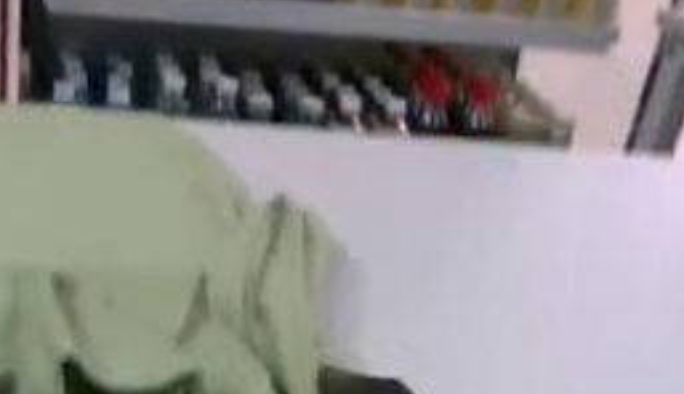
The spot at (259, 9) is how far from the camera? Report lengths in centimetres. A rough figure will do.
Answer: approx. 130 cm
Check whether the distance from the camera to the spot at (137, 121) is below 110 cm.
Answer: yes
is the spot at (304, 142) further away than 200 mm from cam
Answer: yes
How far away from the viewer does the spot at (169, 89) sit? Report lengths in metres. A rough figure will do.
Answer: approx. 1.31 m
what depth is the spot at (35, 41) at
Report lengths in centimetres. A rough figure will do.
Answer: approx. 119 cm
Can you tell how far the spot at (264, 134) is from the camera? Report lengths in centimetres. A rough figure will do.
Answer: approx. 49 cm
